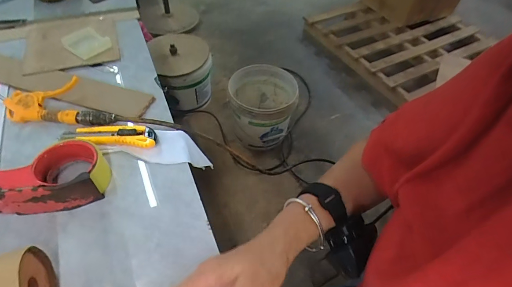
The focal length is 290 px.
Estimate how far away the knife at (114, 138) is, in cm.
47.2
